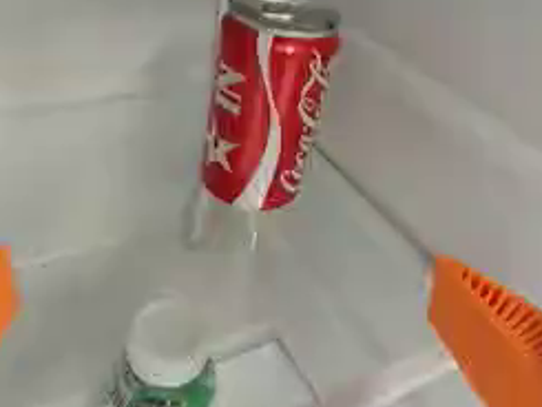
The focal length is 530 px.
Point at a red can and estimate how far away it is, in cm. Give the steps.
Position in the image: (277, 49)
Edges: (215, 90), (319, 111)
Apparent size = √((319 - 215)² + (111 - 90)²) = 106 px
Actual size ≈ 5.0 cm
Depth = focal length × actual size / apparent size = 530 × 5.0 / 106 = 25.0 cm
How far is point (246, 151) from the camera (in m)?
0.256
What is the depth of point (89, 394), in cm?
35.7
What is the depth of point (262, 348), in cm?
40.6
